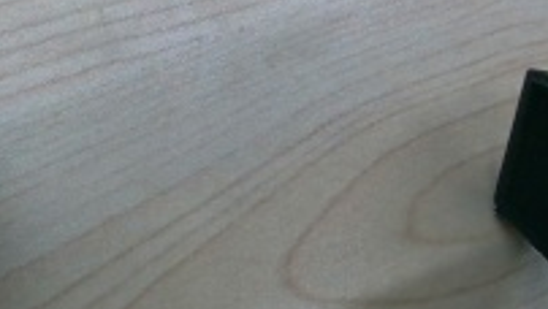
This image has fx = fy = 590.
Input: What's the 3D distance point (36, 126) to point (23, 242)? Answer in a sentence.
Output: It's about 2.0 centimetres.
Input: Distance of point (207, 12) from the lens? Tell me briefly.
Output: 11.1 centimetres or so.
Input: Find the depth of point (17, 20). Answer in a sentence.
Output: That's 10.3 centimetres.
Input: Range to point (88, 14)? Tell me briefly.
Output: Approximately 10.6 centimetres.
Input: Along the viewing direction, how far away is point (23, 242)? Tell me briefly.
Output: 9.3 centimetres from the camera.
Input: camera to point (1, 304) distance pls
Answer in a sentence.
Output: I'd say 9.0 centimetres.
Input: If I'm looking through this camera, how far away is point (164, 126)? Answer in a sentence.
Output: It's roughly 10.3 centimetres from the lens.
